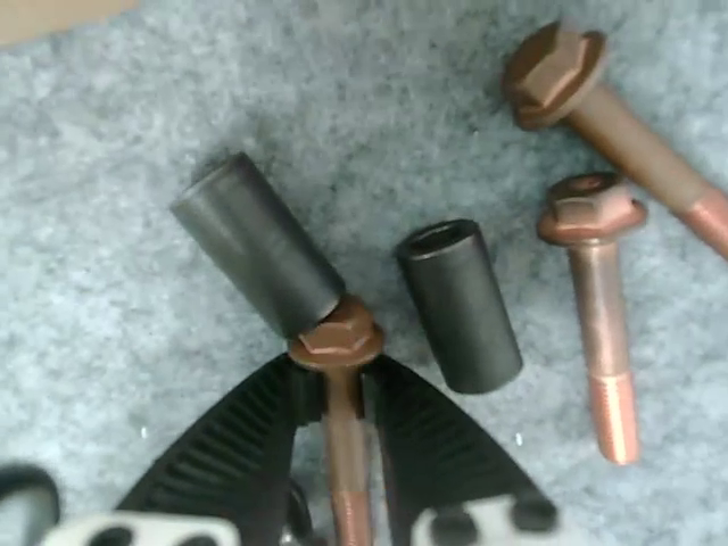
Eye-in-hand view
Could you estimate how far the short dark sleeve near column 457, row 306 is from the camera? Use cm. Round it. Approximately 10 centimeters.
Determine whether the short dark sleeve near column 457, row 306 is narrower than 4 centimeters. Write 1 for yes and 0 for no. 1
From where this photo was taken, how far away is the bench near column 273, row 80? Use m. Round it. It's 0.10 meters away.
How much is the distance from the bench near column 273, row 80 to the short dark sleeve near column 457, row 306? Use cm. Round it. It comes to 6 centimeters.
